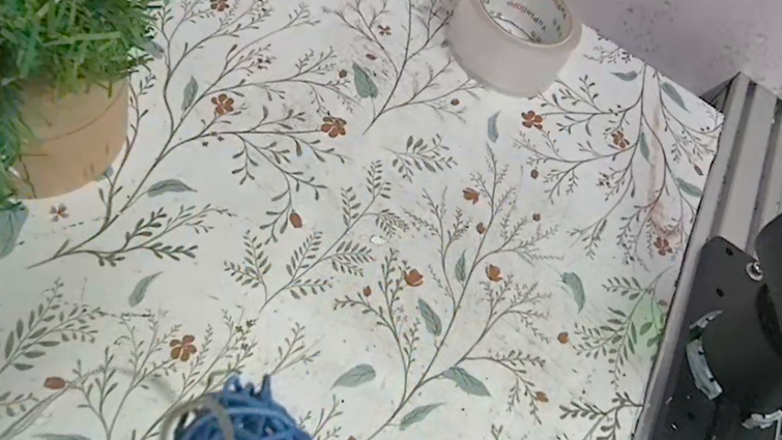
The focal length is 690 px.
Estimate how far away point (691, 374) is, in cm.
43.9
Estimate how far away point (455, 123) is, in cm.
50.9
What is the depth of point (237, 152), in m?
0.441
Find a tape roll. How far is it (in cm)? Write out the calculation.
Pixel: (515, 61)
Edge pixels: (456, 4), (567, 59)
Size in the image = sqrt((567 - 456)**2 + (59 - 4)**2) = 124 px
True size ~ 9.2 cm
Distance = focal length * true size / size in the image = 690 * 9.2 / 124 = 51.2 cm
